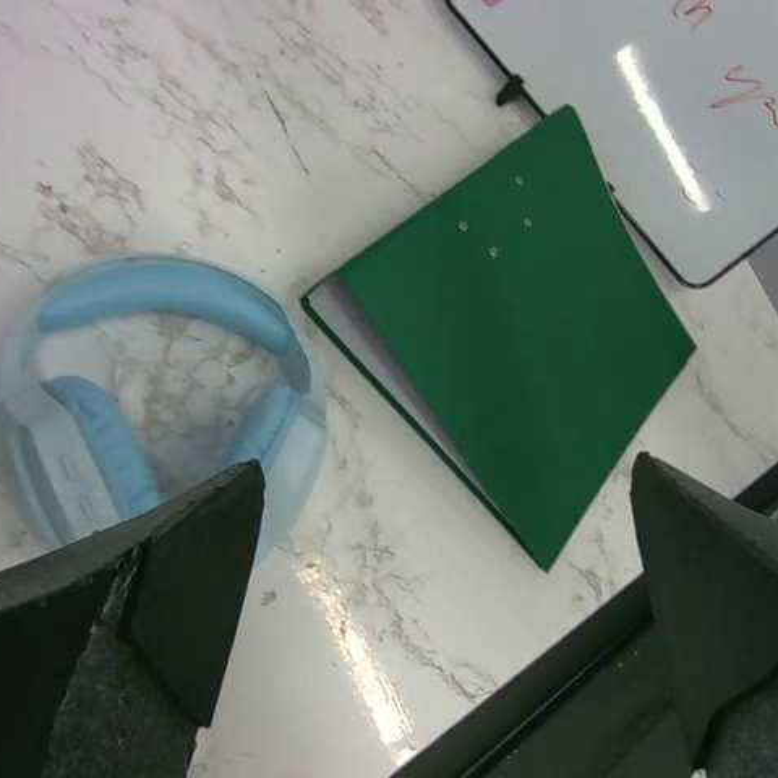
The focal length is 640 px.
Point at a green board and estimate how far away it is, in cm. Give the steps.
Pixel: (512, 299)
Endpoints: (450, 191), (616, 460)
Apparent span = sqrt((616 - 450)**2 + (460 - 191)**2) = 316 px
Real span ~ 27.5 cm
Depth = focal length * real span / apparent span = 640 * 27.5 / 316 = 55.7 cm
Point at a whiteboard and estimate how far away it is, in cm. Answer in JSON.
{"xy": [725, 112], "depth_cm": 62.1}
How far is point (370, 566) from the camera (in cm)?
44.9
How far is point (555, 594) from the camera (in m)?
0.51
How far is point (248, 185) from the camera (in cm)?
49.8
